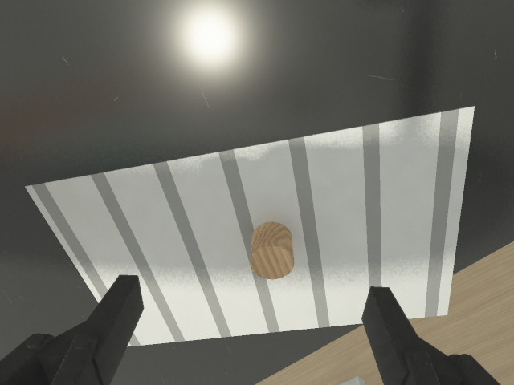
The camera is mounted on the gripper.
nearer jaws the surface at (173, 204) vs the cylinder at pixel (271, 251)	The cylinder at pixel (271, 251)
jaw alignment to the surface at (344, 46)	6.0 cm right, 9.3 cm up
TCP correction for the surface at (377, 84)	8.8 cm right, 6.7 cm up
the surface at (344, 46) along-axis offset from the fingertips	14.6 cm
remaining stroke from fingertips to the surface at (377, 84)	14.7 cm
